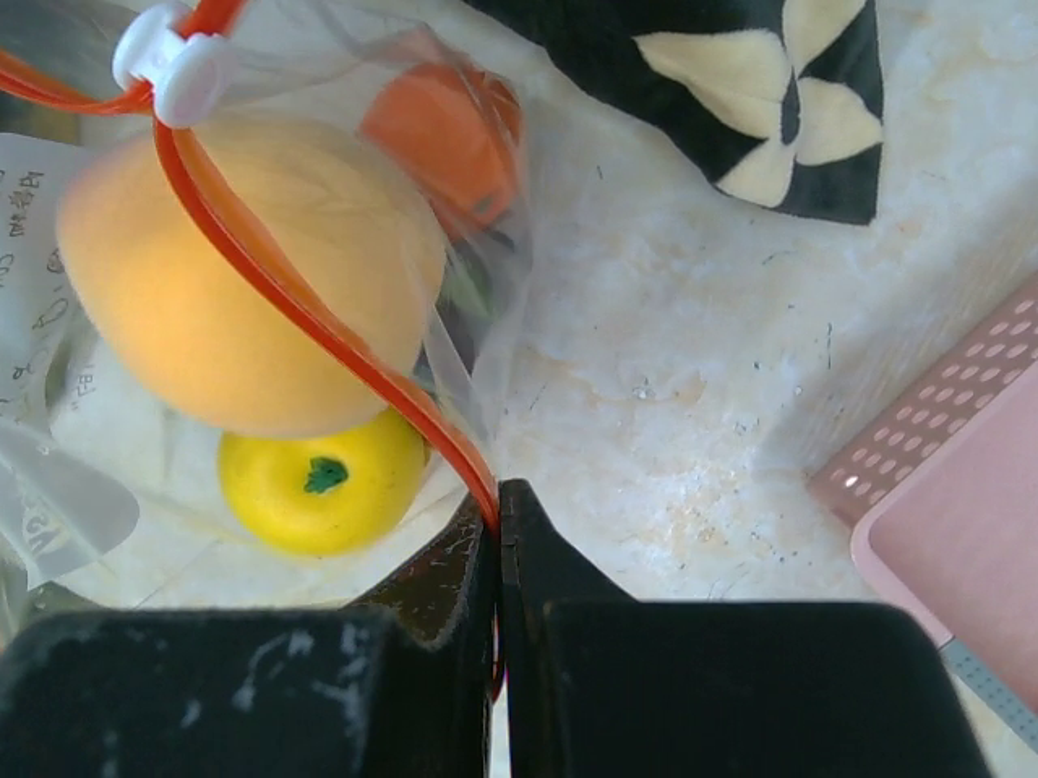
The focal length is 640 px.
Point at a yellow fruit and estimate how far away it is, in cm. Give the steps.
Position in the image: (318, 495)
Endpoints: (227, 501), (422, 473)
Apparent span = sqrt((422 - 227)**2 + (501 - 473)**2) = 197 px
True span ~ 7.6 cm
Distance = focal length * true span / apparent span = 640 * 7.6 / 197 = 24.7 cm
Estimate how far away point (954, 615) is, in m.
0.345
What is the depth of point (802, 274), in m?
0.334
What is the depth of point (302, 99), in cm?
34.1
